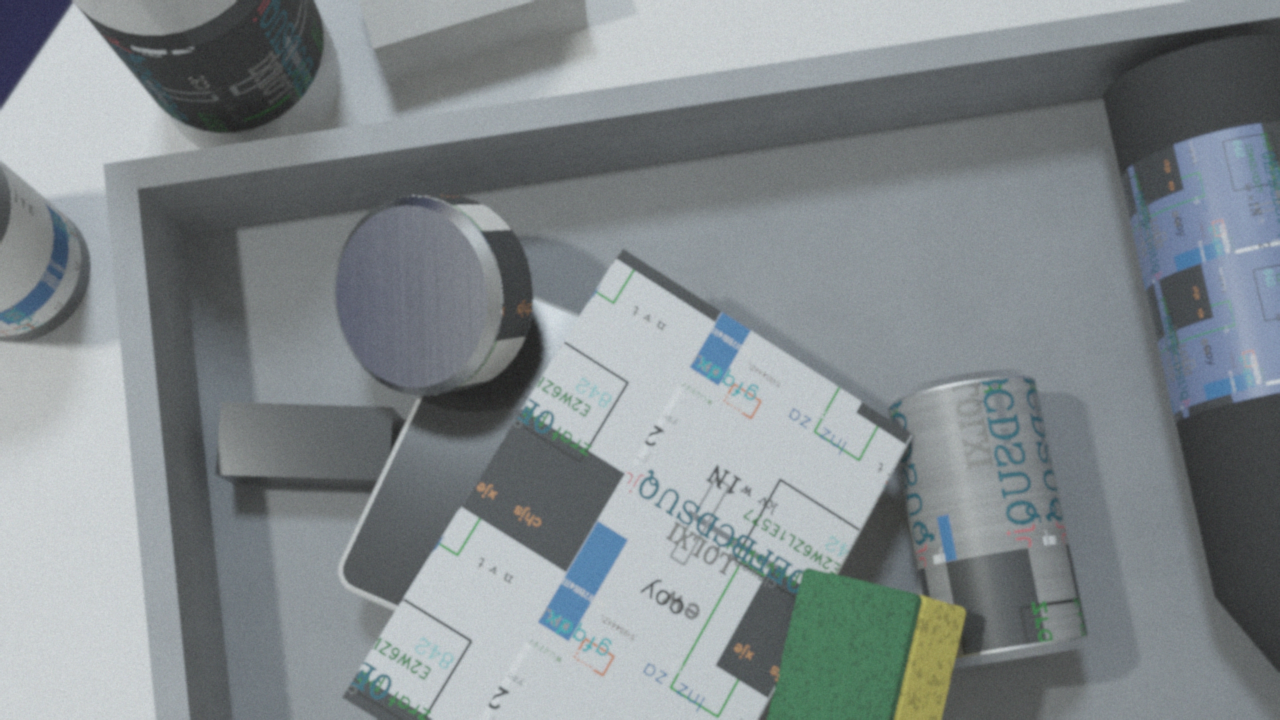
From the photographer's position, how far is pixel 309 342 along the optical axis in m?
0.796

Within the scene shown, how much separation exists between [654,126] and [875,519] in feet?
0.676

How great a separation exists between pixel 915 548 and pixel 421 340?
0.233 metres

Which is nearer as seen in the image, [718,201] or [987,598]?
[987,598]

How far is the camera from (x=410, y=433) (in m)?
0.746

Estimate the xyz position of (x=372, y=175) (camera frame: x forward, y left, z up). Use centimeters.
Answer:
(76.7, 12.1, 8.4)

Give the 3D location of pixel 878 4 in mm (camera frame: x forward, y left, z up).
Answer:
(831, -117, 175)

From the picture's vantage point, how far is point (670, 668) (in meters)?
0.685

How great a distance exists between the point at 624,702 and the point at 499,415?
14.4 centimetres

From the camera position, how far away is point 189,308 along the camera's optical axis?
2.618 ft

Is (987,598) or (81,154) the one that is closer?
(987,598)

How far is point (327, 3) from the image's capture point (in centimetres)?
83.4

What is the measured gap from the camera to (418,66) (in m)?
0.814

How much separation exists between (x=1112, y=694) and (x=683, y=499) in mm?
223

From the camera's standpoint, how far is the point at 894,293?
2.618 feet

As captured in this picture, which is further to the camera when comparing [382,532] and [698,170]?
[698,170]

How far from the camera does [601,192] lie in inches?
31.86
